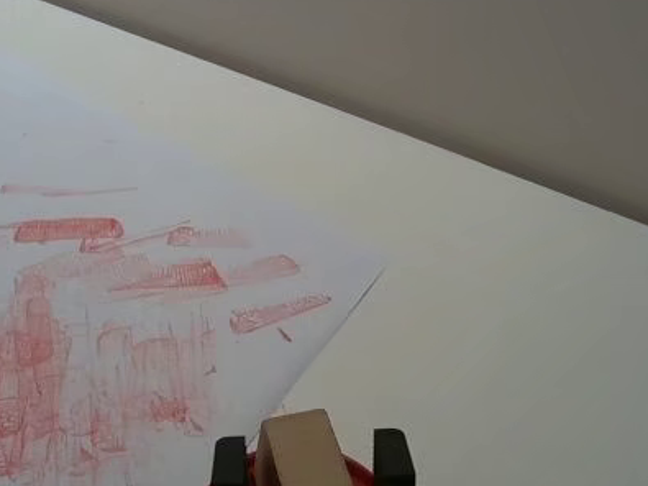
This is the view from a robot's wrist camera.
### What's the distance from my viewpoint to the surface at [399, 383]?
It's about 24.0 cm away.

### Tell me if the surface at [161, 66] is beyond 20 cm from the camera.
Yep.

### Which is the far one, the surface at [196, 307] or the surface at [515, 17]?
The farther one is the surface at [515, 17].

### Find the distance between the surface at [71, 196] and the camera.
The camera is 27.7 cm from the surface at [71, 196].

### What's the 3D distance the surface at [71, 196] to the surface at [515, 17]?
My estimate is 22.0 cm.

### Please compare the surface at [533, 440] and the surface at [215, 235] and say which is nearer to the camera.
Looks like the surface at [533, 440].

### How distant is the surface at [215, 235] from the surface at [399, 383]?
10.0 cm

